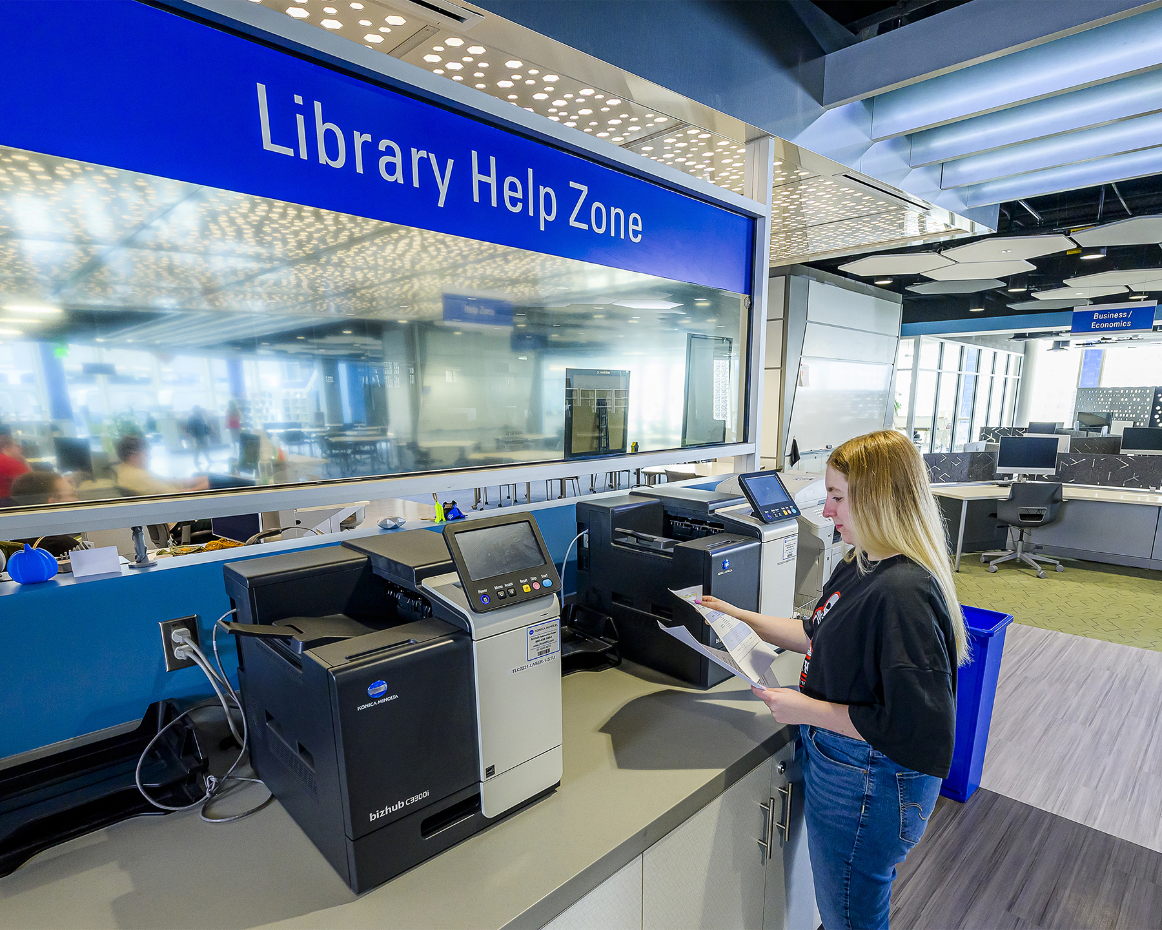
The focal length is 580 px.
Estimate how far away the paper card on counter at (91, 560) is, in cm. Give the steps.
Endpoints: (71, 564), (119, 558)
Real size ≈ 10.0 cm
Apparent size = √((119 - 71)² + (564 - 558)²) = 48 px
Distance from the camera = focal length · real size / apparent size = 580 · 10.0 / 48 = 120.8 cm
